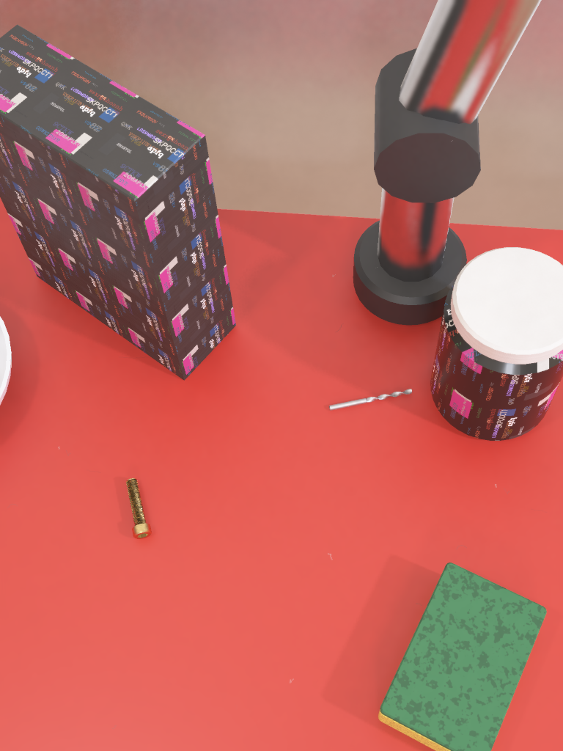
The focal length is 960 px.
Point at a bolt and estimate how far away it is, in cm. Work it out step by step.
Location: (137, 510)
Edges: (131, 478), (143, 538)
Size in the image = √((143 - 131)² + (538 - 478)²) = 61 px
Actual size ≈ 4.1 cm
Distance = focal length · actual size / size in the image = 960 · 4.1 / 61 = 64.5 cm
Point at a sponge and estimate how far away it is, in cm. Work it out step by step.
Location: (462, 664)
Edges: (427, 746), (501, 586)
Size in the image = √((501 - 427)² + (746 - 586)²) = 176 px
Actual size ≈ 10.3 cm
Distance = focal length · actual size / size in the image = 960 · 10.3 / 176 = 56.2 cm
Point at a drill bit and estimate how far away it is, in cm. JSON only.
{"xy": [367, 400], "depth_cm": 68.0}
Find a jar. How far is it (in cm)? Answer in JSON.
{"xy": [500, 344], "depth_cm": 56.3}
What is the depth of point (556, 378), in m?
0.600
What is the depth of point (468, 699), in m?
0.552
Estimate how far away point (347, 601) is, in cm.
61.4
